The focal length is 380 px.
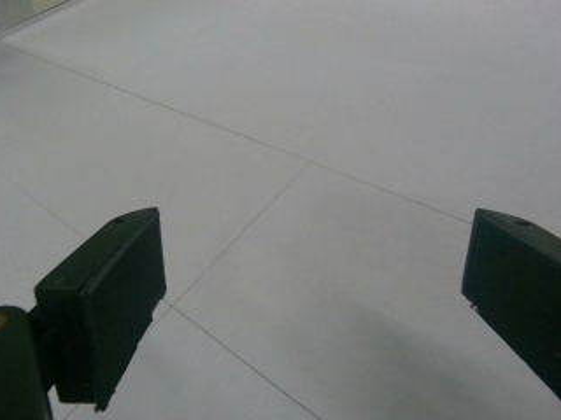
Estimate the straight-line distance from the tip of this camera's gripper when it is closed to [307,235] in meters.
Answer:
0.046

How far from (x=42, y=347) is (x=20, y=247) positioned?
0.135 m

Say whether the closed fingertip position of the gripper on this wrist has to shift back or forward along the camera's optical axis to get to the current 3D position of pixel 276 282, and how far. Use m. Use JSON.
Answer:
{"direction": "forward", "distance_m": 0.033}

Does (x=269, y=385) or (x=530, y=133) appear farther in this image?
(x=530, y=133)

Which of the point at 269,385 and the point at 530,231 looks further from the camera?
the point at 269,385

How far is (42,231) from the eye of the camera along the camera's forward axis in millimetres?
179

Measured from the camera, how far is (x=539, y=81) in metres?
0.207

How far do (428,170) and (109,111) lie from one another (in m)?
0.195

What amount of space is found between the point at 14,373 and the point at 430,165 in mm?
169

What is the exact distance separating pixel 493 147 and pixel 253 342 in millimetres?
140

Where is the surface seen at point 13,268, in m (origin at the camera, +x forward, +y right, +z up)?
(0.166, -0.118, -0.026)

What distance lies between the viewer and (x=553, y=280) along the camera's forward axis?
2.49 inches

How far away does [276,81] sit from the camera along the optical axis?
241 mm

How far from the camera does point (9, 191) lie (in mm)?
201

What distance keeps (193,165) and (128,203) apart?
1.47 inches

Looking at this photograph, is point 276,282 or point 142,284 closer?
point 142,284

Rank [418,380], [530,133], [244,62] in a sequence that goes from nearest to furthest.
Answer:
1. [418,380]
2. [530,133]
3. [244,62]

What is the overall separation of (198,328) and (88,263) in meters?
0.072

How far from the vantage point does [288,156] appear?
0.192 metres

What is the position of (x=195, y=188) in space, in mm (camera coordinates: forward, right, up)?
(185, -41, 11)

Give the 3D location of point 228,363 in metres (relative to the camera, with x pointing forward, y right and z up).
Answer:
(0.127, -0.017, -0.051)

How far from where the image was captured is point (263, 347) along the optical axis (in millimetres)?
129

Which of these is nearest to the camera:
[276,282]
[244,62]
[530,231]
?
[530,231]

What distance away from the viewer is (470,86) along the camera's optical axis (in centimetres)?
21.2

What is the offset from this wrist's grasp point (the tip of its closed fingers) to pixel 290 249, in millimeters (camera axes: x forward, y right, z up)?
(42, -4, -7)

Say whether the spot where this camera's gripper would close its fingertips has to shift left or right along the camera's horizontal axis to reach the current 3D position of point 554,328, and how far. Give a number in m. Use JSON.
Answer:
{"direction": "right", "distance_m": 0.038}

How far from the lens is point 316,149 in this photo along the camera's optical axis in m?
0.193
